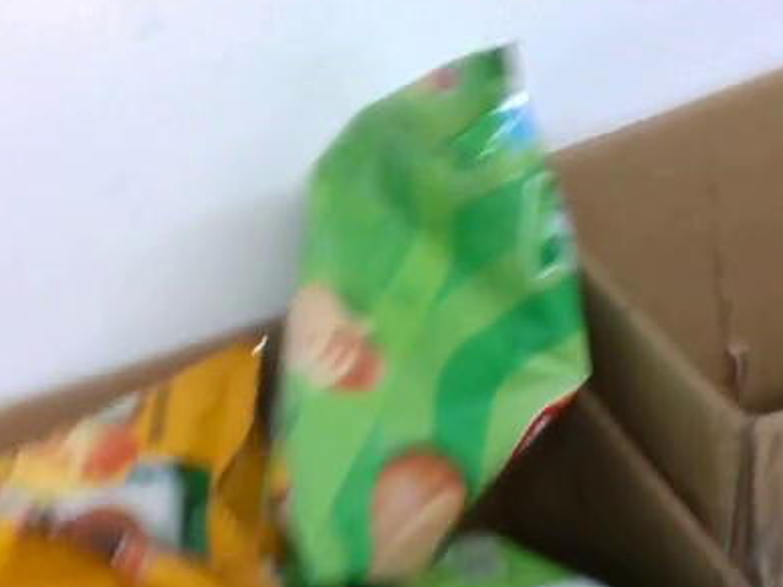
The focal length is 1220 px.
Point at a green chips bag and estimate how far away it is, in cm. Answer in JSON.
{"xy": [436, 335], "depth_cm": 36.7}
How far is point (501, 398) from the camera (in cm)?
36.5
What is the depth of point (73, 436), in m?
0.406
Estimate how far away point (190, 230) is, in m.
0.440
